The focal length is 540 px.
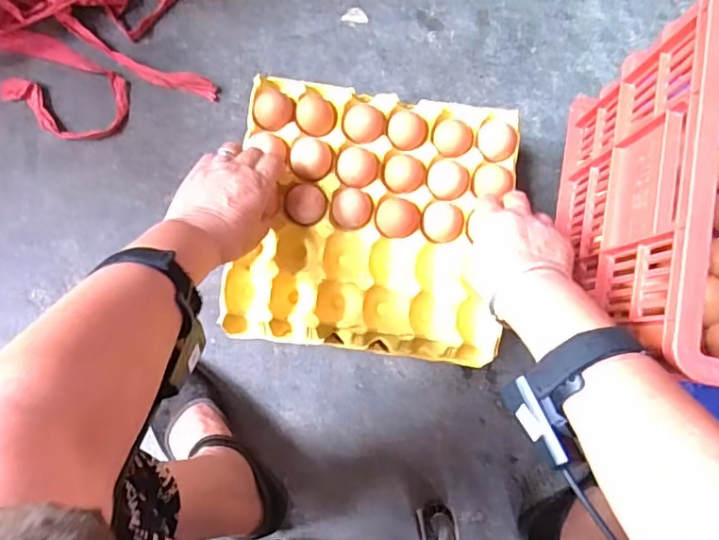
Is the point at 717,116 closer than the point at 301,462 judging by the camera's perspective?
Yes

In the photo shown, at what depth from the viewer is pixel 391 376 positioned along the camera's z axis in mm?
707

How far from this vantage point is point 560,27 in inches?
30.65

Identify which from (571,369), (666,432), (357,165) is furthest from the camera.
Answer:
(357,165)

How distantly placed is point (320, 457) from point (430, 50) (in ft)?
1.87

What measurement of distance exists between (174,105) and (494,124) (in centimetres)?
42.4

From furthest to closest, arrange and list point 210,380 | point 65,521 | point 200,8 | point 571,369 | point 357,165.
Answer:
point 200,8 → point 210,380 → point 357,165 → point 571,369 → point 65,521

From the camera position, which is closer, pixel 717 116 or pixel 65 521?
pixel 65 521

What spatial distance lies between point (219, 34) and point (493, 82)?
387 mm

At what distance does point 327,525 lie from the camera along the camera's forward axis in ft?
2.26

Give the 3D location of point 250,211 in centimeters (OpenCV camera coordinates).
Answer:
(-9.7, -5.2, 48.4)

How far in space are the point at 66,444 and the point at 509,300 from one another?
0.30 metres

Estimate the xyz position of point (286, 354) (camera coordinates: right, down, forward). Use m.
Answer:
(-0.095, 0.110, 0.703)

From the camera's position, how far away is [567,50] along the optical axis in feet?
2.55

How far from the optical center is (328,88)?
0.61 meters

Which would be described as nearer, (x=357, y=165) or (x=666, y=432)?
(x=666, y=432)

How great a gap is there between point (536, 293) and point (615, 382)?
9.0 centimetres

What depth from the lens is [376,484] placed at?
0.69m

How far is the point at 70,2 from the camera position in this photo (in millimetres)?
686

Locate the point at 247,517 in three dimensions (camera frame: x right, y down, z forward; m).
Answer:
(-0.121, 0.268, 0.587)

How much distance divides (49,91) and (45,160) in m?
0.09

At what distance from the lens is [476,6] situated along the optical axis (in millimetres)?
768

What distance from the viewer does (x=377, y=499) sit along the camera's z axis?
2.272 feet
